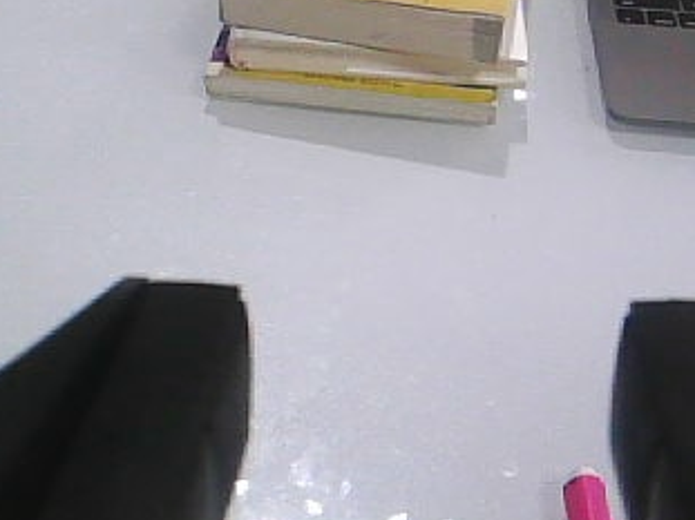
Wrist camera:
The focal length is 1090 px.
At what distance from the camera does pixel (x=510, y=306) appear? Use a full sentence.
The range from the camera to pixel (x=510, y=306) is 19 inches.
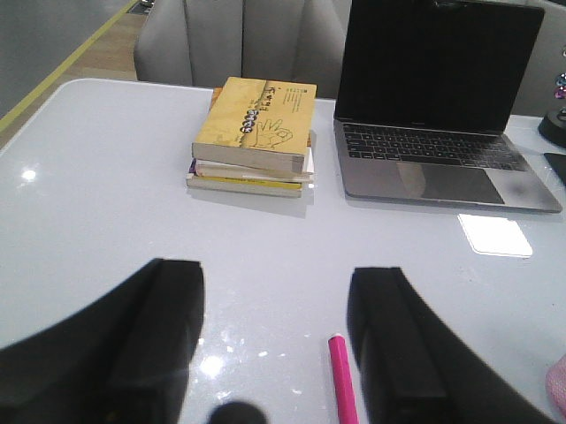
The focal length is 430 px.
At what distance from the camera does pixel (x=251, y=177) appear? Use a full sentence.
The range from the camera to pixel (x=251, y=177) is 22 inches.
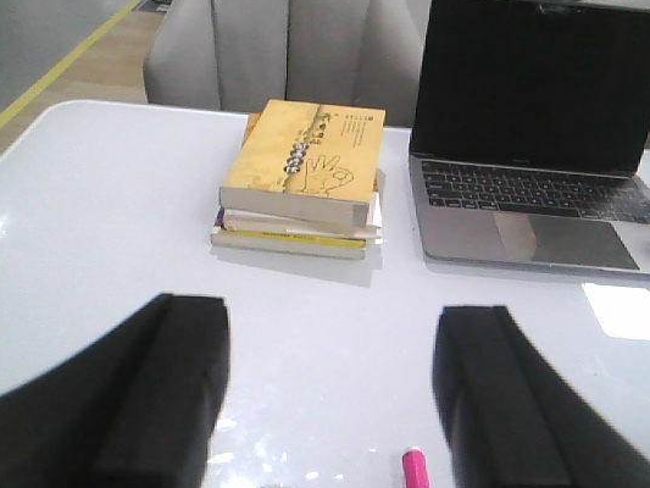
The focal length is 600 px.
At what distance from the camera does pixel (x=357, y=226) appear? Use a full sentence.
The range from the camera to pixel (x=357, y=226) is 23 inches.
